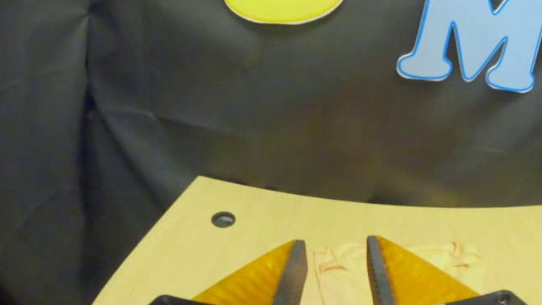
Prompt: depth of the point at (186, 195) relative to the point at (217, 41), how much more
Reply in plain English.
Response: My estimate is 171 mm.

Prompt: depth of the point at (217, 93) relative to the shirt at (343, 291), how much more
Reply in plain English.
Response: My estimate is 193 mm.

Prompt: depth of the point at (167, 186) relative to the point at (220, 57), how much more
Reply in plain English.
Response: My estimate is 249 mm.

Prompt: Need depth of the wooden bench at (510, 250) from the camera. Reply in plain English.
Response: Maybe 424 mm.

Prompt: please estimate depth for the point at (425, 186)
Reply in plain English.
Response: About 610 mm from the camera.

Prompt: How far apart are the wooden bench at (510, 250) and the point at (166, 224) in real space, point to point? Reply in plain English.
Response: It's about 875 mm.

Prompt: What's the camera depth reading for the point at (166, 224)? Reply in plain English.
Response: 625 mm, roughly.

